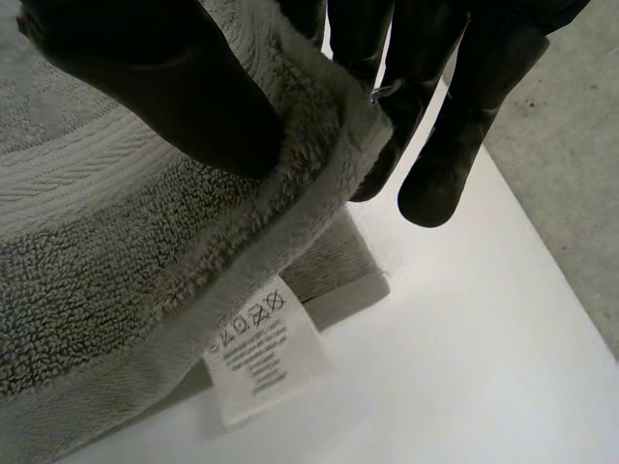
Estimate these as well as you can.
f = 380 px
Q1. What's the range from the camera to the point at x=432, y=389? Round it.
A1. Roughly 31 cm.

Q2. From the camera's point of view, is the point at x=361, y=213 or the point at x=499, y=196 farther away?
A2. The point at x=499, y=196.

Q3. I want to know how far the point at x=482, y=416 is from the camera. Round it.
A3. Roughly 32 cm.

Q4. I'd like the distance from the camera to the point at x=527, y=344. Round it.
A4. Roughly 39 cm.

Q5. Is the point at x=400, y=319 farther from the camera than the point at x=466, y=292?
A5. No.

